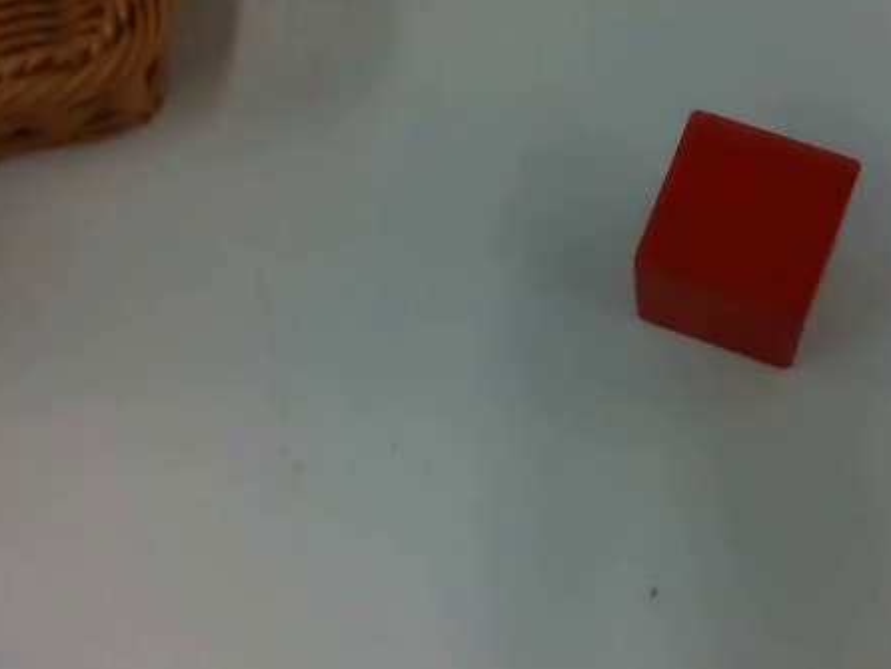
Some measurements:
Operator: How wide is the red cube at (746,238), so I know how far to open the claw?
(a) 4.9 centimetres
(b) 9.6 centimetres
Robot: (a)
